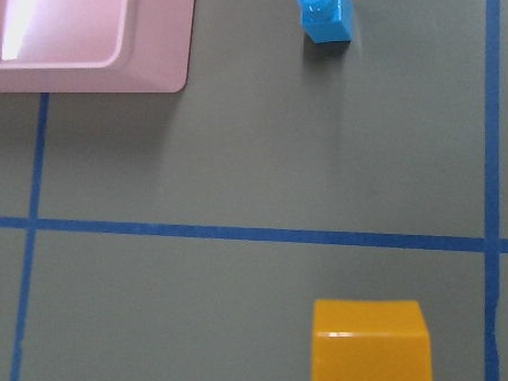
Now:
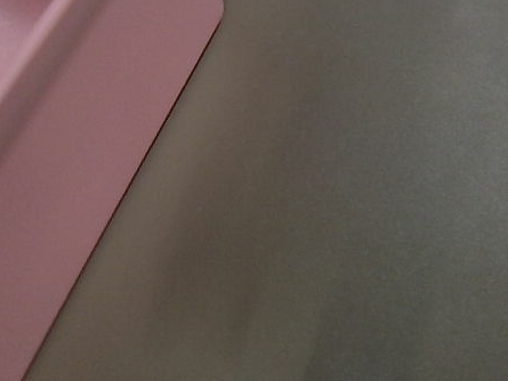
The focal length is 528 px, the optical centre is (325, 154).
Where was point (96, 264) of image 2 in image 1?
out of view
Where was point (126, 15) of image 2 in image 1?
out of view
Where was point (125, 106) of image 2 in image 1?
out of view
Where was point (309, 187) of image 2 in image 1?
out of view
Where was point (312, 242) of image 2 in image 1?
out of view
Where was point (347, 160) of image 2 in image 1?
out of view
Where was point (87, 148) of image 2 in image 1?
out of view
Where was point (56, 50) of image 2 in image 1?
out of view
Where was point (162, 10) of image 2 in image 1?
out of view
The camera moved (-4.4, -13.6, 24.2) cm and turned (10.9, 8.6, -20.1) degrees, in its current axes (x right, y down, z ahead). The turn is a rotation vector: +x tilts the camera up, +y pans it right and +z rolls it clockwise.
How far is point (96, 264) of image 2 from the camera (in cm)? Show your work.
Same point in image 1: out of view, so can't triangulate
Depth by eye ~ 21.8 cm
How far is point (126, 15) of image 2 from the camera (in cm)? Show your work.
Same point in image 1: out of view, so can't triangulate
Depth by eye ~ 17.5 cm
